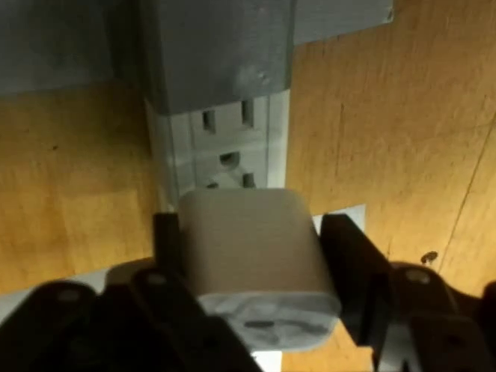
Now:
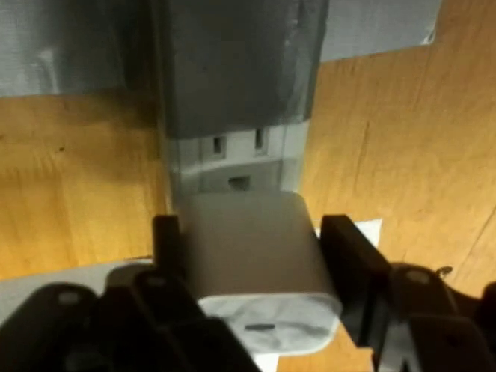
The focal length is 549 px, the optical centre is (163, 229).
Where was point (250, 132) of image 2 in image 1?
[236, 104]
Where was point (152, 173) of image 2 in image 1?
[145, 174]
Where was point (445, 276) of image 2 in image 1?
[433, 264]
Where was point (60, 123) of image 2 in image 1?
[53, 120]
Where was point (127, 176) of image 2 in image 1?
[120, 172]
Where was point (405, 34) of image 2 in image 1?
[367, 14]
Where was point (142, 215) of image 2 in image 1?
[137, 220]
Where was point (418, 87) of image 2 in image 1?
[384, 66]
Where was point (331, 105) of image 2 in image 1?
[307, 89]
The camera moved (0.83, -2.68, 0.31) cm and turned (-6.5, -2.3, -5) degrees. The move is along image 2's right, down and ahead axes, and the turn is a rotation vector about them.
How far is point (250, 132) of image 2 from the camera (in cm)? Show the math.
Same point in image 1: (236, 104)
Lens distortion: small
Corrected for the turn = (236, 104) rotated by (6.5, 2.3, 5) degrees = (275, 44)
Parallax in y = 44 − 132 = -88 px
Pixels from centre = 44 − 229 = -185 px
Depth = (focal length × move down − pixels from centre × move ahead) ÷ parallax = (549 × (-2.68) − (-185) × 0.31) ÷ (-88) = (-1471.32 − (-57.35)) ÷ (-88) = -1413.97 ÷ (-88) = 16.1 cm
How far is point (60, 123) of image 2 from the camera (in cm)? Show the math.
Same point in image 1: (53, 120)
Lens distortion: small
Corrected for the turn = (53, 120) rotated by (6.5, 2.3, 5) degrees = (86, 46)
Parallax in y = 46 − 123 = -77 px
Pixels from centre = 46 − 229 = -183 px
Depth = (focal length × move down − pixels from centre × move ahead) ÷ parallax = (549 × (-2.68) − (-183) × 0.31) ÷ (-77) = (-1471.32 − (-56.73)) ÷ (-77) = -1414.59 ÷ (-77) = 18.4 cm
